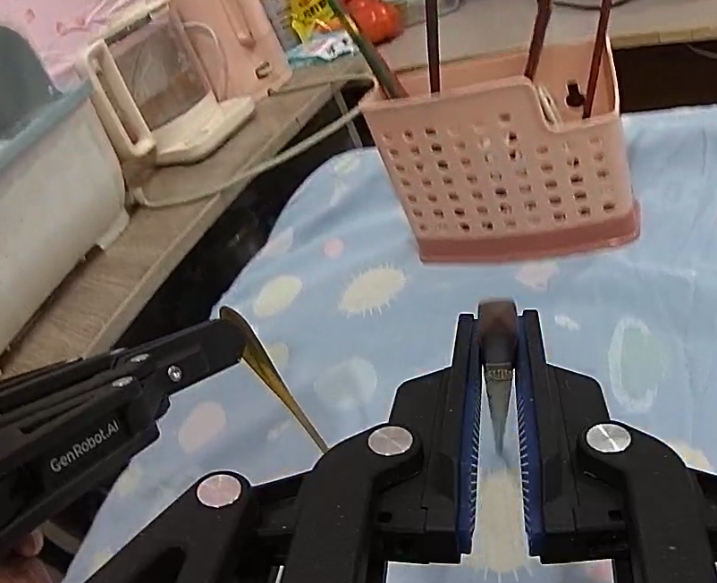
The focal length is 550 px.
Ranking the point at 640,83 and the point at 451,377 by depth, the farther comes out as the point at 640,83.
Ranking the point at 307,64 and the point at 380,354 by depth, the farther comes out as the point at 307,64.
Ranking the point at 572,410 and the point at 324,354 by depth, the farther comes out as the point at 324,354.
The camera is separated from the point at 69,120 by 544 mm.
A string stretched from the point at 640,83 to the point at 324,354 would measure 635 mm.
